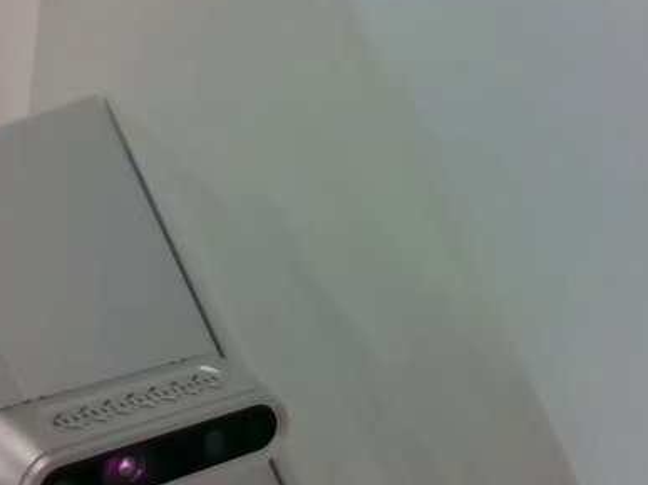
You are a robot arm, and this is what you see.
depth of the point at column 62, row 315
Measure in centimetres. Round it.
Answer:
The depth is 147 cm.
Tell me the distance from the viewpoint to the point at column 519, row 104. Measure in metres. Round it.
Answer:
Approximately 0.65 m.
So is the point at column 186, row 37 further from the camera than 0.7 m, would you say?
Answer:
yes
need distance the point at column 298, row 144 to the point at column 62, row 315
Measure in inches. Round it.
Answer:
Estimated: 24 in.
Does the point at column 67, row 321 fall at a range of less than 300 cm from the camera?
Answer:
yes
